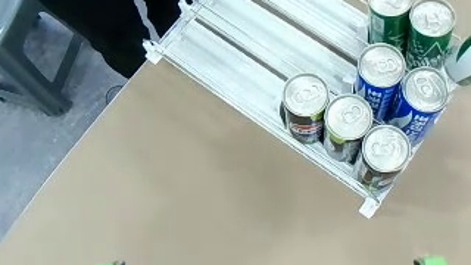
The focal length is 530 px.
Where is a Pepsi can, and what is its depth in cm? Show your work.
Location: (420, 102)
Endpoints: (398, 94), (439, 115)
Size in pixels = sqrt((439 - 398)^2 + (115 - 94)^2) = 46 px
Real size ≈ 4.9 cm
Distance from the camera = focal length * real size / size in pixels = 530 * 4.9 / 46 = 56.5 cm
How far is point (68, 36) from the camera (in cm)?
175.6
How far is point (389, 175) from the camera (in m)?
0.555
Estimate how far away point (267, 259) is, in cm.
63.8
